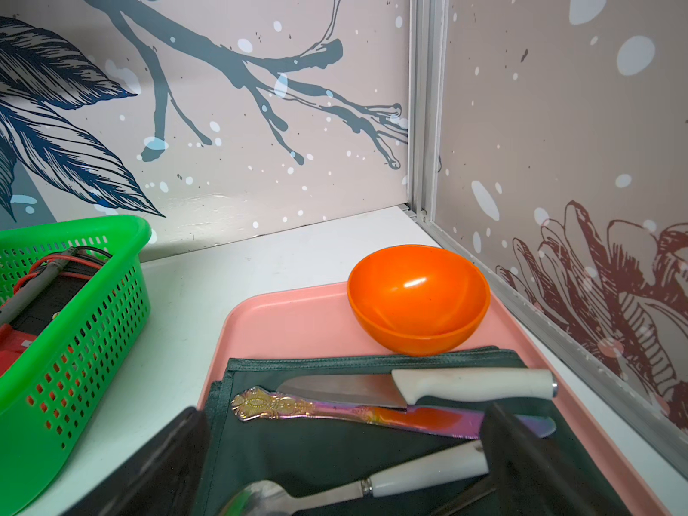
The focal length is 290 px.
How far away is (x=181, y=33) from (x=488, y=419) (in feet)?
1.660

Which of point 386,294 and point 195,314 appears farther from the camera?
point 195,314

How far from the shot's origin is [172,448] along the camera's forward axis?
0.267 ft

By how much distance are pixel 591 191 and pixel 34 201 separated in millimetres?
687

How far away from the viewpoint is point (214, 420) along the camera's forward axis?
0.708ft

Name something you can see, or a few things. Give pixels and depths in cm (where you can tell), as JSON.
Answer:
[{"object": "dark green cloth", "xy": [329, 450], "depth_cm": 19.3}, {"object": "basket", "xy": [62, 357]}]

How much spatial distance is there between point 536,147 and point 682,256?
0.148 m

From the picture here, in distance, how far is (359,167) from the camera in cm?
52.1

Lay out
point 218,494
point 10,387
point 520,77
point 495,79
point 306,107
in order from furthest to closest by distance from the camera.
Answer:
1. point 306,107
2. point 495,79
3. point 520,77
4. point 218,494
5. point 10,387

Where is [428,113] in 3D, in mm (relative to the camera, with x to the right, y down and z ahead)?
(134, -214, 460)

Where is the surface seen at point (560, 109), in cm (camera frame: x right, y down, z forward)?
(20.3, -13.0, 27.1)

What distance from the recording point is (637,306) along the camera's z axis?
0.809ft

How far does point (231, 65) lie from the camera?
0.410 meters

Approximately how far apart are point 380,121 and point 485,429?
49.4cm

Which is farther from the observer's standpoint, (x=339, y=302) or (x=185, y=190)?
(x=185, y=190)

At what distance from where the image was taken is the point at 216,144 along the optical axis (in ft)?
1.471

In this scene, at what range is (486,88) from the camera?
0.352 metres

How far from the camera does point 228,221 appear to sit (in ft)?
1.622
